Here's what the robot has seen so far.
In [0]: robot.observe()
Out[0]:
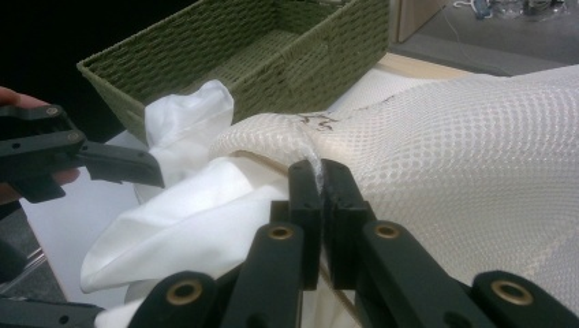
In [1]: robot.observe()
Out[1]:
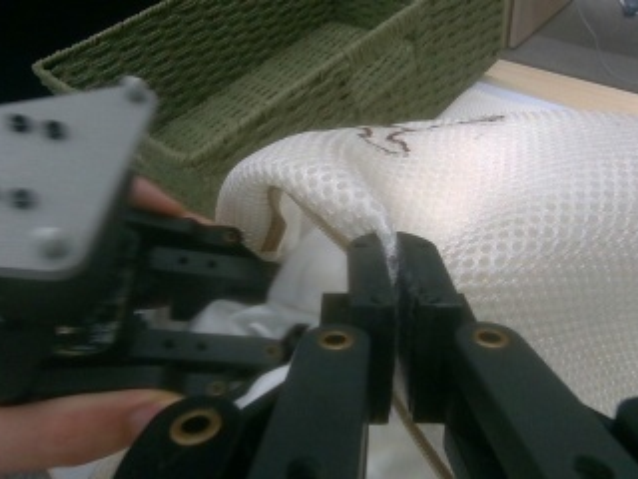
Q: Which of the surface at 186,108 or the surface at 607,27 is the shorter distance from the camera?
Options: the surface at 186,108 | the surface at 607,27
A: the surface at 186,108
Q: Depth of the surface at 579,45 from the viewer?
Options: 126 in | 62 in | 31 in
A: 62 in
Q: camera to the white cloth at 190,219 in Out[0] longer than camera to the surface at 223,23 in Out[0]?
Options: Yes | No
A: No
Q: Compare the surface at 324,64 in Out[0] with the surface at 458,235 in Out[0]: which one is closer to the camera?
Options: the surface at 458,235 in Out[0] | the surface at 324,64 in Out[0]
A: the surface at 458,235 in Out[0]
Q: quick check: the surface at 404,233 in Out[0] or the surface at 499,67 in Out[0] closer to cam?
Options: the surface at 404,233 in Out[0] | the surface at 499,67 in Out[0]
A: the surface at 404,233 in Out[0]
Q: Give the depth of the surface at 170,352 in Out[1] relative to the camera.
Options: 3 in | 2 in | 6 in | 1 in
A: 6 in
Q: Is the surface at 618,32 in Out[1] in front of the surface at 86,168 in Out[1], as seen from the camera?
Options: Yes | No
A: No
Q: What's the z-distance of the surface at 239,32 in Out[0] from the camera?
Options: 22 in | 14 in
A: 22 in
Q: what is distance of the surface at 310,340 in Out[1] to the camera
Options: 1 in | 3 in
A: 3 in
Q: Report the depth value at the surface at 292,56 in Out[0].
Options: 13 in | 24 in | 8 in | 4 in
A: 13 in
